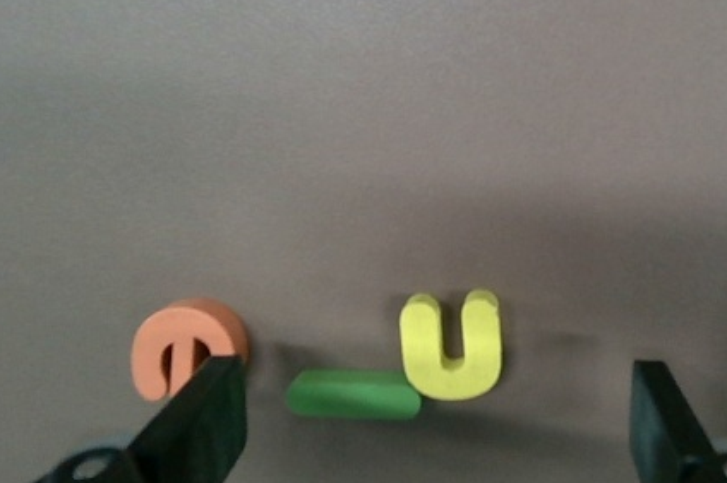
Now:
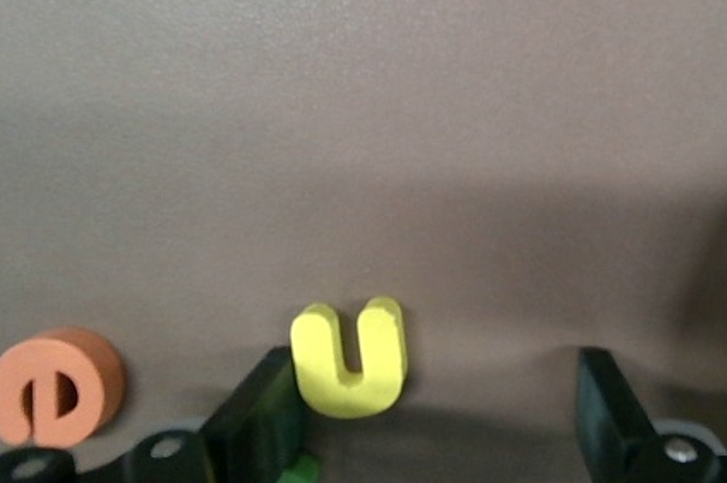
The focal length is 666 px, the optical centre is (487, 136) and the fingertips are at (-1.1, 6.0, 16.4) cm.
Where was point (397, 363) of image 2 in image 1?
[497, 351]
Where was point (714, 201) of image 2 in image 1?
out of view
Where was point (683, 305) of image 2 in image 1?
out of view
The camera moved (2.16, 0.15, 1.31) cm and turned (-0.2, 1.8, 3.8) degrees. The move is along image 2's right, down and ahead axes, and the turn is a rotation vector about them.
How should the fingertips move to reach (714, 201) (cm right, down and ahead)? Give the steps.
Match in image 1: out of view, so can't triangulate
Estimated depth ≈ 14.6 cm
Right of the camera = (x - centre x) · depth / focal length = (714 - 487) · 14.6 / 666 = 5.0 cm
Down from the camera = (y - centre y) · depth / focal length = (201 - 136) · 14.6 / 666 = 1.4 cm
Offset = (right, down, depth) - fingertips = (5.0, 1.4, 14.6) - (-1.1, 6.0, 16.4) = (6.1, -4.6, -1.8) cm
If I closed now, would that point be between the fingertips? no
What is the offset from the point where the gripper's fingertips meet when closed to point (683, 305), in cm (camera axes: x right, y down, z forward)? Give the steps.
Match in image 1: out of view, so can't triangulate
Estimated depth ≈ 14.8 cm
Right of the camera = (x - centre x) · depth / focal length = (683 - 487) · 14.8 / 666 = 4.4 cm
Down from the camera = (y - centre y) · depth / focal length = (305 - 136) · 14.8 / 666 = 3.8 cm
Offset = (right, down, depth) - fingertips = (4.4, 3.8, 14.8) - (-1.1, 6.0, 16.4) = (5.5, -2.2, -1.6) cm
If I closed now, would that point be between the fingertips? no
